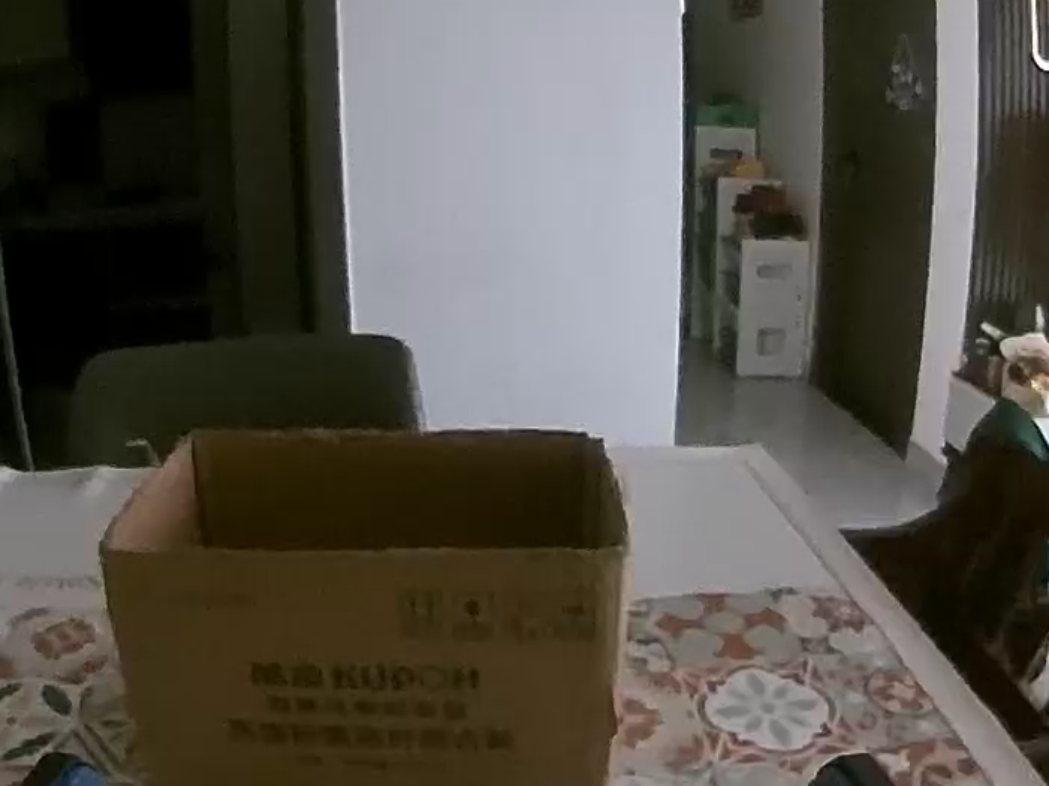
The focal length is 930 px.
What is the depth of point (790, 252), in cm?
353.5
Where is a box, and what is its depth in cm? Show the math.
Position in the image: (364, 622)
Opposite edges: (112, 623), (623, 623)
Size in pixels = 623 - 112 = 511 px
Physical size ~ 22.9 cm
Depth = focal length * physical size / size in pixels = 930 * 22.9 / 511 = 41.7 cm
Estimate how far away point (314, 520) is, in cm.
53.1
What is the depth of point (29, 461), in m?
1.85
